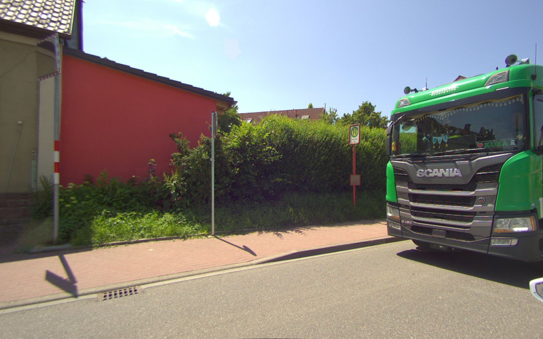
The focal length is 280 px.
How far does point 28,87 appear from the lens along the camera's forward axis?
22.5ft

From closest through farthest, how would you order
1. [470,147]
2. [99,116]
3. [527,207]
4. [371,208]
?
[527,207]
[470,147]
[99,116]
[371,208]

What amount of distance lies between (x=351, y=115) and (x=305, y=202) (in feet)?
107

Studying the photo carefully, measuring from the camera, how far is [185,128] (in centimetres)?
920

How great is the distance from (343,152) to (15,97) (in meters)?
9.36

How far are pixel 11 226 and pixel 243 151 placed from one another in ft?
19.2

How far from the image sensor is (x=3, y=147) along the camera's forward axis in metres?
6.59

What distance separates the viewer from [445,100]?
5289 mm

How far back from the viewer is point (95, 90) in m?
7.85

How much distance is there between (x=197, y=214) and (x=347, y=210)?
4593 mm

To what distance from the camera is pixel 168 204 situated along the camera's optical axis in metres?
7.44

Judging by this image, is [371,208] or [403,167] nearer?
[403,167]

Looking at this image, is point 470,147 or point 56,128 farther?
point 56,128

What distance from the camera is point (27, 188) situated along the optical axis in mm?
6457

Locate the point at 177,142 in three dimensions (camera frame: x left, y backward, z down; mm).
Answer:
(2675, -7746, -777)

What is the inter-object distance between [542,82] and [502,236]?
7.88ft

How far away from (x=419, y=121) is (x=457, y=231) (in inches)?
86.3

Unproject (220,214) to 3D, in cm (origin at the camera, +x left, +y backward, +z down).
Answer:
(139, -734, 109)

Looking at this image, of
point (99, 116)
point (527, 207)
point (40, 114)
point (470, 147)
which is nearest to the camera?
point (527, 207)

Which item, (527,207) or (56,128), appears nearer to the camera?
(527,207)

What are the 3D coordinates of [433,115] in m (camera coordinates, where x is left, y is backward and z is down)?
(-3.13, -5.45, -1.06)

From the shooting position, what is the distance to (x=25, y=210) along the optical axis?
620cm

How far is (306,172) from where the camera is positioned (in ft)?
29.5
